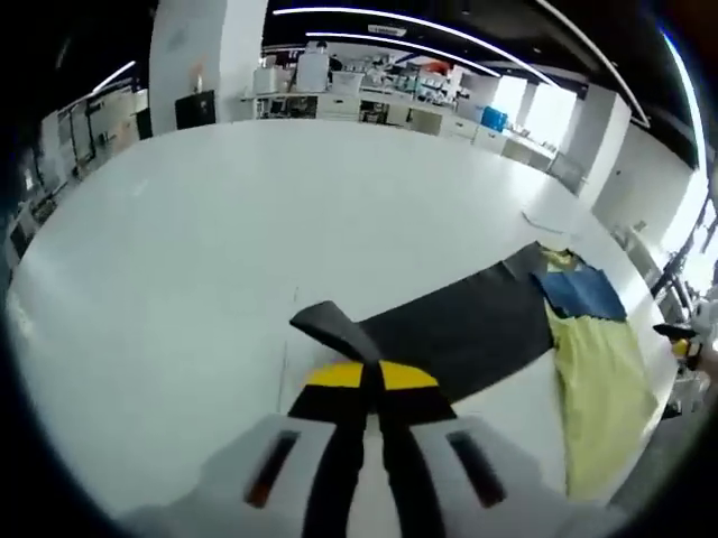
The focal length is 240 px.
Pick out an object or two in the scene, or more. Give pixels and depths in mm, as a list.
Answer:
- dark grey sleeve [449,331]: 221 mm
- large white table [224,224]: 283 mm

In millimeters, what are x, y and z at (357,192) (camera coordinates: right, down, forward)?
(-21, -119, 388)

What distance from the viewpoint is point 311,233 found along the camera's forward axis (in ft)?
0.97

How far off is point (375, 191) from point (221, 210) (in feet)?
0.85

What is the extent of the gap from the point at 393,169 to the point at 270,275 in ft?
1.18

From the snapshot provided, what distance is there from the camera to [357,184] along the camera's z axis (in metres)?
0.41

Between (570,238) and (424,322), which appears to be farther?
(570,238)

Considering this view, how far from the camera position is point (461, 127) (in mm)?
1960

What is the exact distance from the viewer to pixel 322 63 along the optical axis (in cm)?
150.0

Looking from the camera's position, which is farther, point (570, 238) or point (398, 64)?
point (398, 64)

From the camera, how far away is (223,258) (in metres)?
0.24

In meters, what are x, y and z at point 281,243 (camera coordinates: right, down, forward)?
(-0.108, -0.023, 0.274)

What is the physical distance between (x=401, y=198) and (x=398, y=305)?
0.22 metres

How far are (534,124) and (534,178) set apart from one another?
5516 mm

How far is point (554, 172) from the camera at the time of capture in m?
2.13

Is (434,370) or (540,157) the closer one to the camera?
(434,370)

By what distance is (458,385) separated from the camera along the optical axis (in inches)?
7.17

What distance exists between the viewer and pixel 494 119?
80.00 inches
